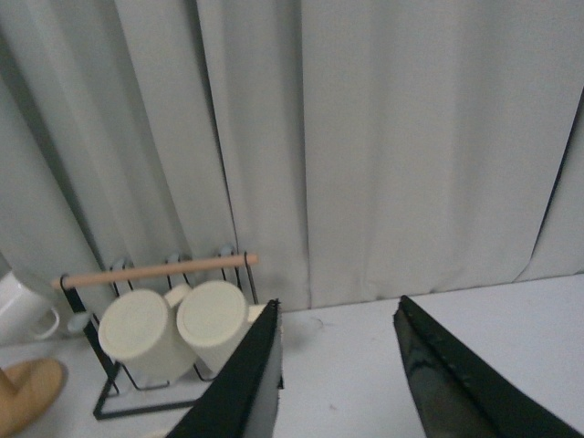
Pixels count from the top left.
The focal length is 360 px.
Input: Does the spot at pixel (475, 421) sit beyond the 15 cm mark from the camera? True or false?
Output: false
